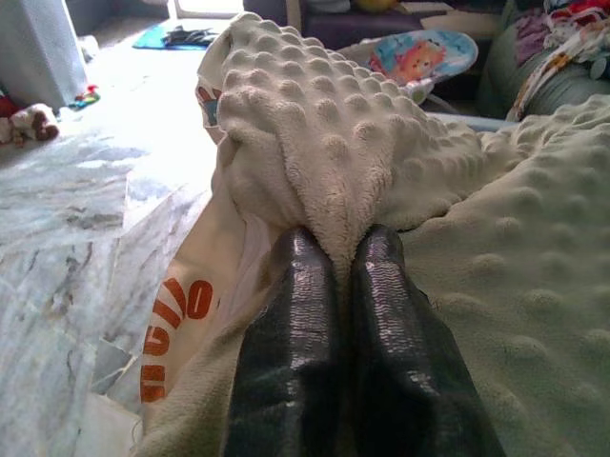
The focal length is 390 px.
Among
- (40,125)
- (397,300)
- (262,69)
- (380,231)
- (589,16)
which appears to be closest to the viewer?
(397,300)

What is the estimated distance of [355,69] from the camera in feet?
0.556

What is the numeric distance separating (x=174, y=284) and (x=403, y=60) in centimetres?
150.0

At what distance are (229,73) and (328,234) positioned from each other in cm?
10.2

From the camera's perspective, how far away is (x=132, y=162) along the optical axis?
1442 mm

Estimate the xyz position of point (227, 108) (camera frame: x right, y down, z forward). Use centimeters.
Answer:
(-2.8, -4.1, 13.2)

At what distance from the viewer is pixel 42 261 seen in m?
1.103

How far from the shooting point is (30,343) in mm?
932

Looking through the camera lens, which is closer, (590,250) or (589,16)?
(590,250)

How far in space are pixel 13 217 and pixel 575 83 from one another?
1683 mm

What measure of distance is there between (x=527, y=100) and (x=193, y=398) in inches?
51.72

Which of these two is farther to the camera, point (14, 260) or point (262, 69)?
point (14, 260)

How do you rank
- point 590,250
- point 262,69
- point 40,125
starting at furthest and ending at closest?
point 40,125, point 262,69, point 590,250

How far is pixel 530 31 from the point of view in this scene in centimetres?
120.8

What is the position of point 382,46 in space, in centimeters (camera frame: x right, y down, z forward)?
(28.4, -71.6, 150.3)

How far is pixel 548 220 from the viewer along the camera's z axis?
0.409ft

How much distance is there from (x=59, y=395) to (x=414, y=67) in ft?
4.763

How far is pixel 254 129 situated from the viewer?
11.7cm

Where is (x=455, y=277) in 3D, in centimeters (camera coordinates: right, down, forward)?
(4.0, 1.3, 10.8)

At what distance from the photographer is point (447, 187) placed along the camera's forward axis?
142 millimetres

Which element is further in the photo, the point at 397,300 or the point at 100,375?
the point at 100,375

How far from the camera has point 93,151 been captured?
148.5cm

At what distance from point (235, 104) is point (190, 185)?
4.239ft
